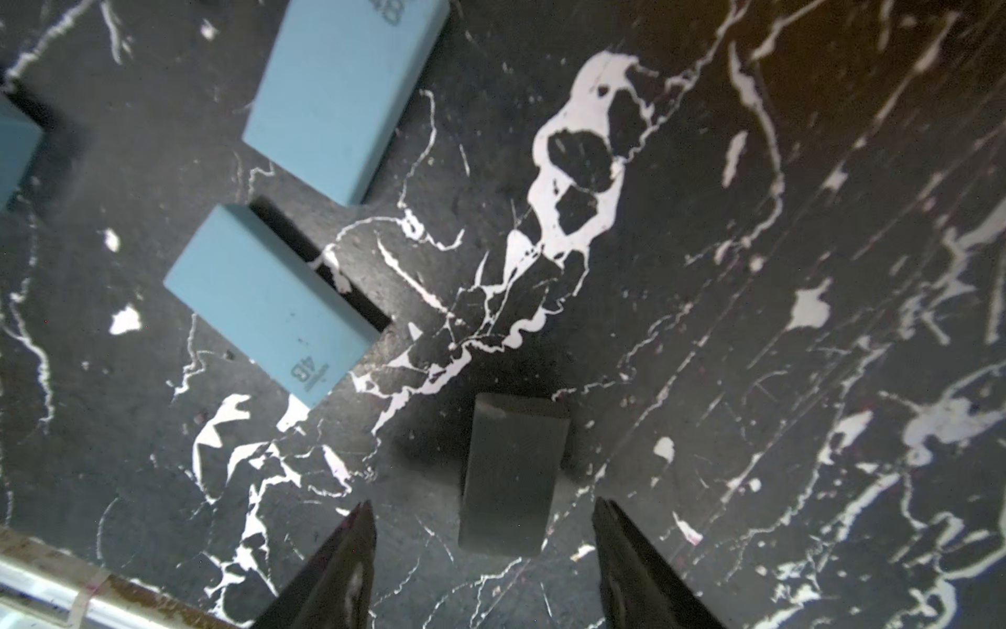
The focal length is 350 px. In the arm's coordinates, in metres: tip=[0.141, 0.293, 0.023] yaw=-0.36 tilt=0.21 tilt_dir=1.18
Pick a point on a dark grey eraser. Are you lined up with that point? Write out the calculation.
Dark grey eraser: pixel (518, 426)
Where the gripper would land: (490, 507)
Gap right in the picture ≈ 0.007 m
Gap up in the picture ≈ 0.025 m
Picture right, in the arm's axes = (cos(yaw), sin(yaw)) = (cos(-0.36), sin(-0.36)) = (0.936, -0.352)
Picture up, in the arm's axes = (-sin(yaw), cos(yaw)) = (0.352, 0.936)
Move = gap right × picture right + gap up × picture up = 0.007 × (0.936, -0.352) + 0.025 × (0.352, 0.936) = (0.015, 0.021) m
New position = tip + move = (0.141, 0.293) + (0.015, 0.021) = (0.156, 0.314) m
Distance to move = √(0.015² + 0.021²) = 0.026 m
Lined up (within 0.02 m)? 0.026 ≥ 0.02, so no
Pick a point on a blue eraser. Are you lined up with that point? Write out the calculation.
Blue eraser: pixel (351, 51)
Where the gripper would land: (490, 507)
Gap right in the picture ≈ -0.028 m
Gap up in the picture ≈ 0.103 m
Picture right, in the arm's axes = (cos(yaw), sin(yaw)) = (cos(-0.36), sin(-0.36)) = (0.936, -0.352)
Picture up, in the arm's axes = (-sin(yaw), cos(yaw)) = (0.352, 0.936)
Move = gap right × picture right + gap up × picture up = -0.028 × (0.936, -0.352) + 0.103 × (0.352, 0.936) = (0.010, 0.106) m
New position = tip + move = (0.141, 0.293) + (0.010, 0.106) = (0.151, 0.399) m
Distance to move = √(0.010² + 0.106²) = 0.106 m
Lined up (within 0.02 m)? 0.106 ≥ 0.02, so no
